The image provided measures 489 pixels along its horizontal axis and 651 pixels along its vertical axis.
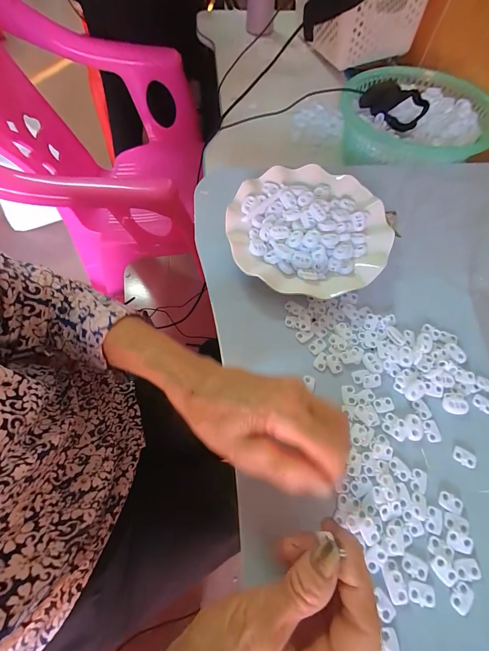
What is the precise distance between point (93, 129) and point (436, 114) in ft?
4.081

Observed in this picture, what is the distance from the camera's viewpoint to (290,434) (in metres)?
0.168

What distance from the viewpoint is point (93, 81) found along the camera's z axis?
4.074ft

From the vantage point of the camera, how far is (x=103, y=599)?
0.297m

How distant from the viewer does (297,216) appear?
322 millimetres

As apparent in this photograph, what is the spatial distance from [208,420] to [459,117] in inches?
23.58

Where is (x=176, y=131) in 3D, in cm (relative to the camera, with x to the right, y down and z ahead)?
(-21.9, -62.2, 90.3)

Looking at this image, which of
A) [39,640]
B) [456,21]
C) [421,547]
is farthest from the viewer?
[456,21]

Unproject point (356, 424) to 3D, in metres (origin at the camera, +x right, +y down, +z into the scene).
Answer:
(0.100, 0.089, 0.252)

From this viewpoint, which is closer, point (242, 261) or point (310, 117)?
point (242, 261)

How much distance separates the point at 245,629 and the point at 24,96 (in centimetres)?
104.1

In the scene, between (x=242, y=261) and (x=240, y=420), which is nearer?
(x=240, y=420)

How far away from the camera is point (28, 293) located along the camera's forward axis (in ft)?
0.819

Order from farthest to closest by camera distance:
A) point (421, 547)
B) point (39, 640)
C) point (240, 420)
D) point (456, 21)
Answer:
point (456, 21), point (39, 640), point (421, 547), point (240, 420)

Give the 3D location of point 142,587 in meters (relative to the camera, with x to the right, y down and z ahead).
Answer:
(-0.111, 0.287, 0.307)

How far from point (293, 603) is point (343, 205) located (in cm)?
35.6

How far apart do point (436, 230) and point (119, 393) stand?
1.533 feet

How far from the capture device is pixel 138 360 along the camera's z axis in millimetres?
236

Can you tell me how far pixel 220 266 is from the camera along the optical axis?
463 millimetres

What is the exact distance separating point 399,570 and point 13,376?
32.8cm

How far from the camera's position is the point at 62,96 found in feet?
3.444

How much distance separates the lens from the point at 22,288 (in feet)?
0.807

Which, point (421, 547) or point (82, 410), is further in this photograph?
point (82, 410)
